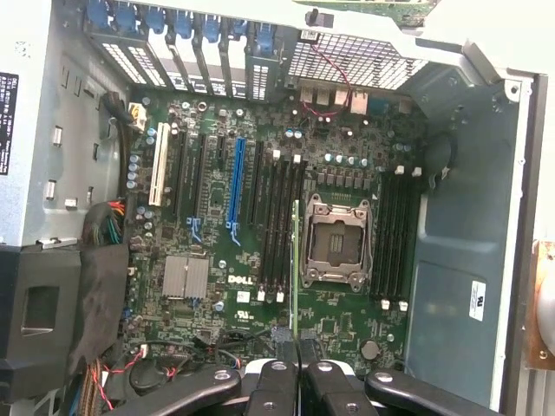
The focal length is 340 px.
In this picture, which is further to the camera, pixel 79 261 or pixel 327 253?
pixel 327 253

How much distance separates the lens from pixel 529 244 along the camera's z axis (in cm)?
23.7

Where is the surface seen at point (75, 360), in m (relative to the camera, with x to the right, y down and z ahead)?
(-0.151, 0.112, 0.254)

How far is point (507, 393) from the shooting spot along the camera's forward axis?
0.234 metres

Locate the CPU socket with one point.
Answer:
(336, 242)

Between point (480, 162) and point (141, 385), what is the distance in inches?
15.47

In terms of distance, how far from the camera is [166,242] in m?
0.363

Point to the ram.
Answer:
[296, 260]

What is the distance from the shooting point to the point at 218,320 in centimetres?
36.7

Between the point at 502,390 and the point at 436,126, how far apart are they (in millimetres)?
247

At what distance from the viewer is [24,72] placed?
21.5 centimetres

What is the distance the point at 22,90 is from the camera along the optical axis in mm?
215

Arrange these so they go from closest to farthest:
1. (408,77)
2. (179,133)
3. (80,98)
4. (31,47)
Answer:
(31,47)
(80,98)
(408,77)
(179,133)

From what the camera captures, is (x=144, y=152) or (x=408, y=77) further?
(x=144, y=152)

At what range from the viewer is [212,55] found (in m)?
0.276

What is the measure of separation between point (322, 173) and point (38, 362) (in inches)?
11.44

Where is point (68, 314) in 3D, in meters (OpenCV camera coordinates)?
(-0.148, 0.072, 0.239)

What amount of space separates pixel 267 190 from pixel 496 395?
0.261 meters

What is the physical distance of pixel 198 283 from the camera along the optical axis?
1.180ft
